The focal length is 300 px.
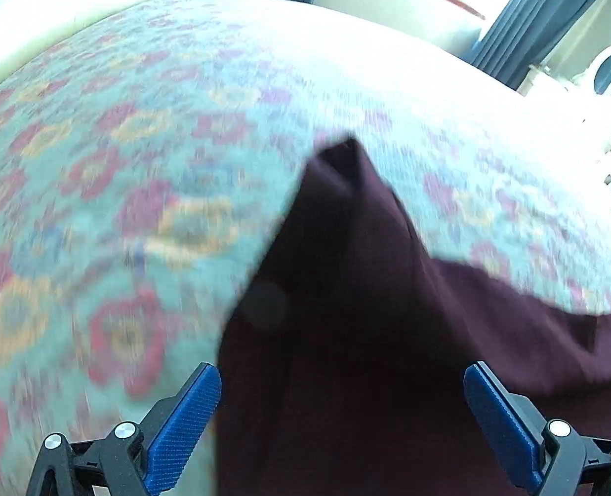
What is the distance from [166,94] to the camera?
1.150 ft

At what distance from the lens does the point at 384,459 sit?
0.493 ft

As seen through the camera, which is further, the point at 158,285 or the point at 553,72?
the point at 553,72

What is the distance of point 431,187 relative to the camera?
0.34m

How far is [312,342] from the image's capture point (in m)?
0.18

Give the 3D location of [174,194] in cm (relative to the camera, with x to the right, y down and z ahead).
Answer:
(-11.6, -4.9, 25.0)

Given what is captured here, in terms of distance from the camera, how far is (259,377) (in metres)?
0.17

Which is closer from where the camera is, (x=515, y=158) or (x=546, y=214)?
(x=546, y=214)

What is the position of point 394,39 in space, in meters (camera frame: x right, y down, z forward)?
(0.302, -0.799, 0.913)

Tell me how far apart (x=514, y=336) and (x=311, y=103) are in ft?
1.24

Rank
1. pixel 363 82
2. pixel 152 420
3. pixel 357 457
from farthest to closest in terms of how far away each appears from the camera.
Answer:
pixel 363 82, pixel 357 457, pixel 152 420

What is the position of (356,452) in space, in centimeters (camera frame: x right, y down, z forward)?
(2.8, 12.3, 15.1)

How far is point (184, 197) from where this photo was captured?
0.25m

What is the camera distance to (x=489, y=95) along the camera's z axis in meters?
0.80

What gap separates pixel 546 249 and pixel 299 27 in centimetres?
80.4

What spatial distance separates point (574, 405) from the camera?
18.7 centimetres

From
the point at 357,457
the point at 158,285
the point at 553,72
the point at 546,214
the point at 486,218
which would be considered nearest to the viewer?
the point at 357,457

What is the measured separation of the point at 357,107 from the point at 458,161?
173mm

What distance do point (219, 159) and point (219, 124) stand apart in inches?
2.69

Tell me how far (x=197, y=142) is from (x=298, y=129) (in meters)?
0.12

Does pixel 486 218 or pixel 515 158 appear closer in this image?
pixel 486 218

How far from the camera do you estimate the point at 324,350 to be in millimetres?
179

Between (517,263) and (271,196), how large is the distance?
29.6 cm
